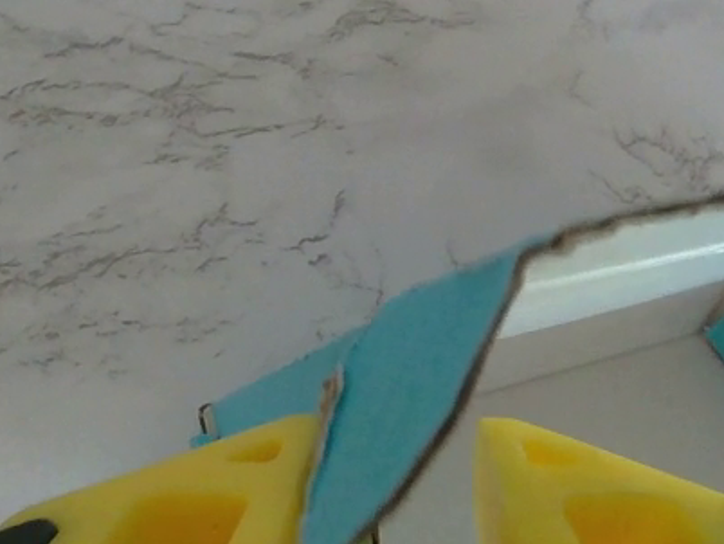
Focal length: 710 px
Prompt: Which is farther away in this picture, point <524, 4> or point <116, 247>?
[A] point <524, 4>
[B] point <116, 247>
Response: [A] point <524, 4>

Prompt: Estimate the camera's range to point <184, 190>.
[A] 221 mm
[B] 1627 mm
[C] 836 mm
[D] 429 mm
Response: [A] 221 mm

Prompt: Is point <485, 35> at a shallower depth than point <240, 476>?
[A] No
[B] Yes
Response: [A] No

Prompt: Tell me by how much point <116, 422> is farther from the camera than point <325, 445>.
[A] 342 mm
[B] 239 mm
[C] 117 mm
[D] 167 mm
Response: [C] 117 mm

Prompt: Between point <116, 422> and point <240, 476>, how far is it?
[A] 189 mm
[B] 132 mm
[C] 92 mm
Response: [B] 132 mm

Prompt: Please determine how far apart point <184, 190> and point <485, 35> are.
[A] 246 mm
[B] 141 mm
Response: [B] 141 mm

